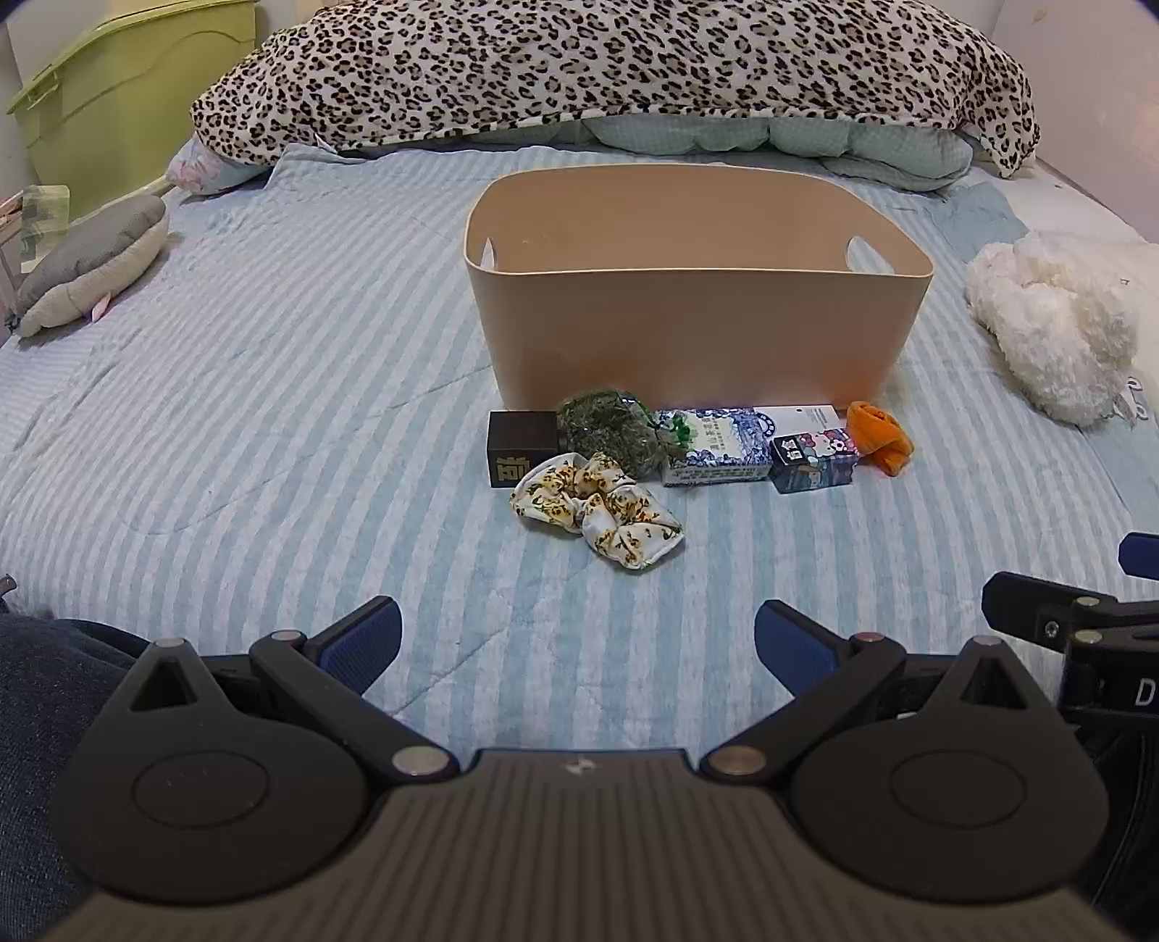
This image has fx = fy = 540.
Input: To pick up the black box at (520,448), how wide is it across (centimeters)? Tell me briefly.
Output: In reality, the black box at (520,448) is 4.1 cm wide.
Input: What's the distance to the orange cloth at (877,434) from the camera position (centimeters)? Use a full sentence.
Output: From the viewpoint of this photo, the orange cloth at (877,434) is 29.4 cm away.
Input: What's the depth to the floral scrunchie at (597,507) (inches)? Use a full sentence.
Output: The estimated depth of the floral scrunchie at (597,507) from the camera is 10.7 in.
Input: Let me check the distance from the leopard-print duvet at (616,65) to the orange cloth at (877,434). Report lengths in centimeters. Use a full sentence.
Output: The segment joining the leopard-print duvet at (616,65) and the orange cloth at (877,434) has a length of 67.4 cm.
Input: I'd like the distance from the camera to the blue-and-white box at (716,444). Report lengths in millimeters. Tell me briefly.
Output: The blue-and-white box at (716,444) sits 298 mm from the camera.
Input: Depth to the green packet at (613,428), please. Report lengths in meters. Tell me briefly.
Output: The green packet at (613,428) sits 0.292 m from the camera.
